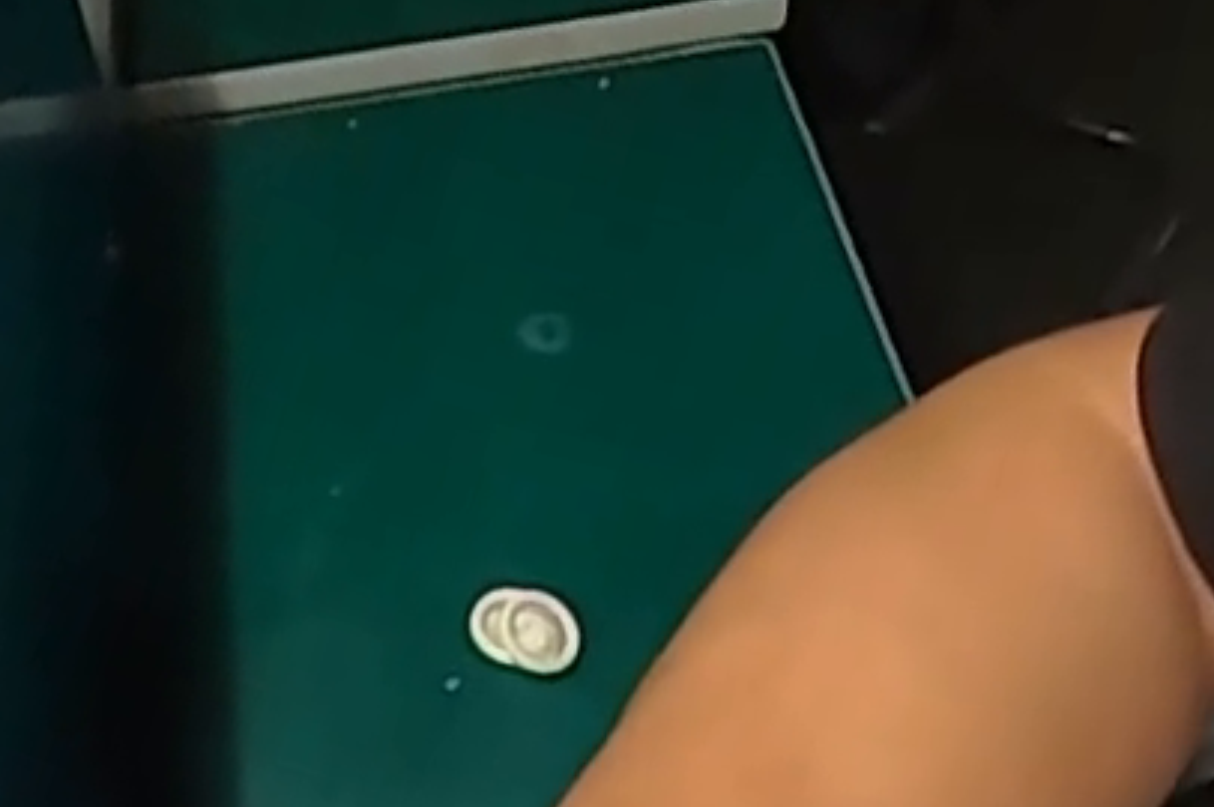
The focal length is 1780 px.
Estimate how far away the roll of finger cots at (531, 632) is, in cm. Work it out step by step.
Opposite edges: (467, 630), (581, 630)
Actual size: about 2.8 cm
Size in pixels = 581 - 467 = 114 px
Depth = focal length * actual size / size in pixels = 1780 * 2.8 / 114 = 43.7 cm
